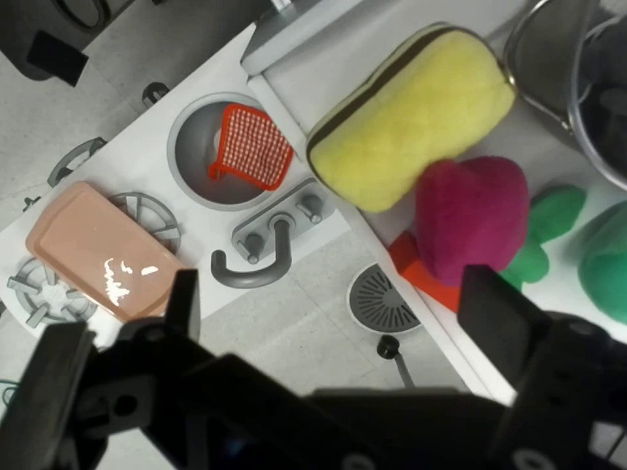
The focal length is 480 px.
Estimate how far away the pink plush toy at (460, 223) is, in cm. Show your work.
Actual size: about 4.9 cm
Opposite edges: (414, 228), (528, 216)
Apparent size = sqrt((528 - 414)^2 + (228 - 216)^2) = 115 px
Depth = focal length * actual size / apparent size = 480 * 4.9 / 115 = 20.5 cm
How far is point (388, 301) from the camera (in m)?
1.34
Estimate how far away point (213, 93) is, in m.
0.62
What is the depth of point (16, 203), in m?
1.22
